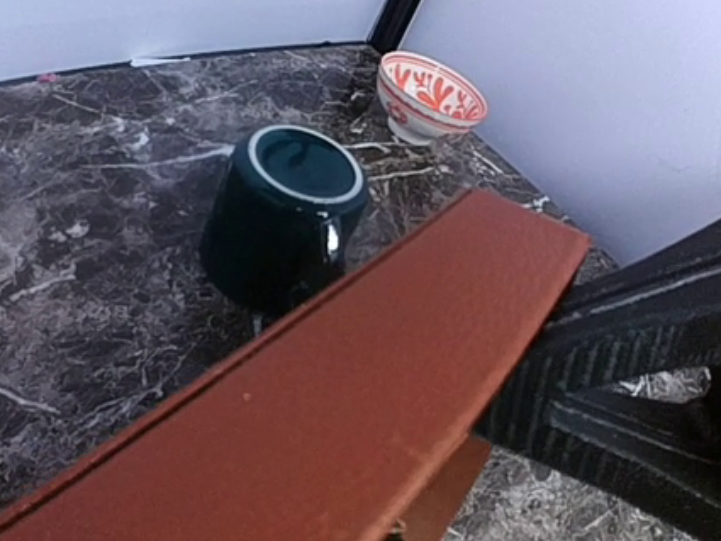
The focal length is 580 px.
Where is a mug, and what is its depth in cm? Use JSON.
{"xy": [292, 199], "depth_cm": 30.6}
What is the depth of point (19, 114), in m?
0.39
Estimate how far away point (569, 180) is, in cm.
65.7
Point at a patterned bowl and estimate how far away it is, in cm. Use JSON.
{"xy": [416, 105], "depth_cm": 51.3}
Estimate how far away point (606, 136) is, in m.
0.61
